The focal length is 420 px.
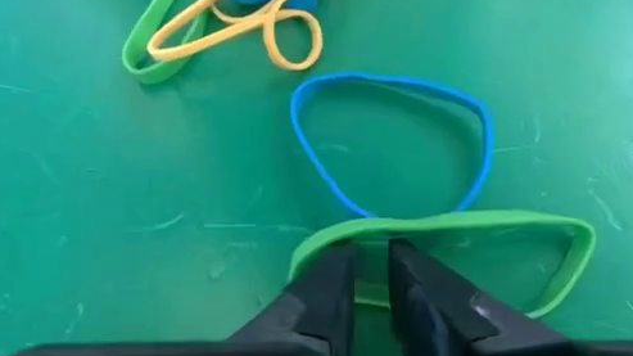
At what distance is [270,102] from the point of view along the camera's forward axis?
0.14 meters

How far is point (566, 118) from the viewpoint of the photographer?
0.13 metres

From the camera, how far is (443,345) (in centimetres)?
6.5

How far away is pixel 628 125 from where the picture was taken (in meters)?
0.12

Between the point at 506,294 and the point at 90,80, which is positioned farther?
the point at 90,80

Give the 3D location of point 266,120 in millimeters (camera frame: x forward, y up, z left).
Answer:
(135, 19, 16)

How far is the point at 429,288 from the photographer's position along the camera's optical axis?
0.07 m

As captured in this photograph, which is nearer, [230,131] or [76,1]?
[230,131]

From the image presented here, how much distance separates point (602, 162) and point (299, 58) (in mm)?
102

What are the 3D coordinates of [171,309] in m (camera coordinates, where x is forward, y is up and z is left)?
(0.110, -0.035, 0.038)

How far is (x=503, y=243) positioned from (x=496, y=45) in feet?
0.24

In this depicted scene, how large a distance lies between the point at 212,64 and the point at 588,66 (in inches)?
5.06

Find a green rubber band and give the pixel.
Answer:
(520, 229)

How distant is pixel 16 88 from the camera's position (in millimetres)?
149

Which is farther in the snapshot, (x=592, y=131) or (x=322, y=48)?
(x=322, y=48)

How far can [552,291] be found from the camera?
10.5 centimetres

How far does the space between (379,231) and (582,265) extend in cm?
5.5

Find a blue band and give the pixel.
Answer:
[392,131]

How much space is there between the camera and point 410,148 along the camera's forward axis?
0.13 metres
